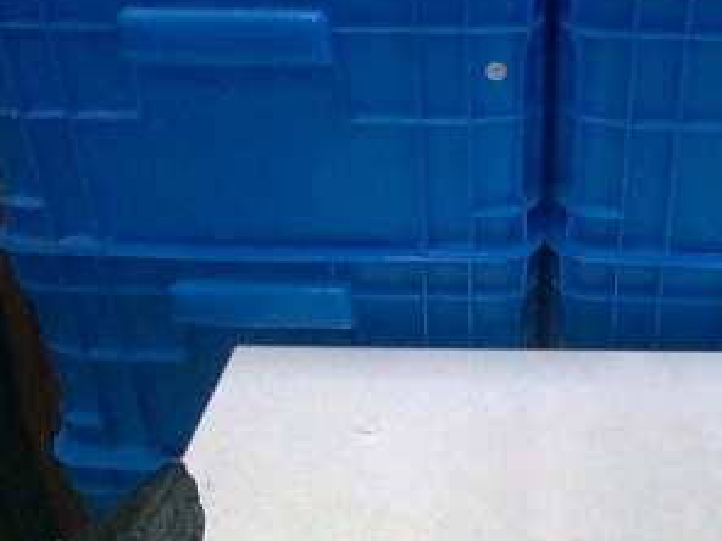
Q: Say the depth of the spot at (611, 247). Use a full sentence.
A: Along the camera's viewing axis, the spot at (611, 247) is 21.3 in out.
Q: Say the depth of the spot at (91, 35). Use a full sentence.
A: Along the camera's viewing axis, the spot at (91, 35) is 20.5 in out.
Q: Say the depth of the spot at (340, 274). Use a full sentence.
A: Along the camera's viewing axis, the spot at (340, 274) is 22.4 in out.
Q: Say the depth of the spot at (589, 281). Use a full sentence.
A: Along the camera's viewing axis, the spot at (589, 281) is 21.9 in out.
